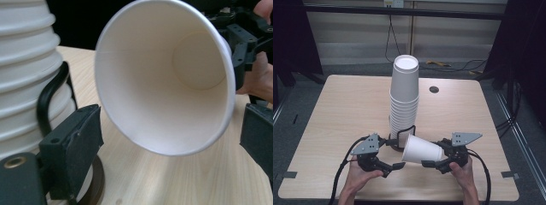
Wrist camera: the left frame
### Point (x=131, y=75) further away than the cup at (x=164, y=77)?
Nope.

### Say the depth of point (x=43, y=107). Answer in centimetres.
Approximately 11.0cm.

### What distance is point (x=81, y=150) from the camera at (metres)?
Looks like 0.076m.

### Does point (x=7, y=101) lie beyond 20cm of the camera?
Nope.

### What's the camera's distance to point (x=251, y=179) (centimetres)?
Approximately 20.0cm.

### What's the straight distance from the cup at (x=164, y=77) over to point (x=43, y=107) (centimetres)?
Close to 9.6cm.

